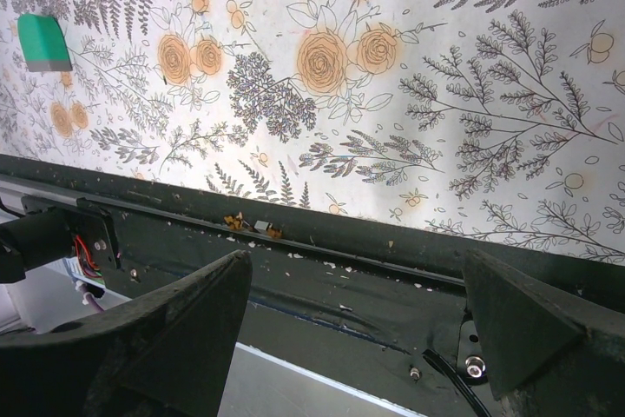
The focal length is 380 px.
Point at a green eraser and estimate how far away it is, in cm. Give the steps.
Position in the image: (39, 30)
Edge pixels: (22, 49), (63, 38)
Span in pixels = sqrt((63 - 22)^2 + (49 - 38)^2) = 42 px
Actual span ≈ 4.3 cm
Distance = focal length * actual span / span in pixels = 380 * 4.3 / 42 = 38.9 cm
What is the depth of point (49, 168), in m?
0.487
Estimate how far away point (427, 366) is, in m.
0.286
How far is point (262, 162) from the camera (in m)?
0.305
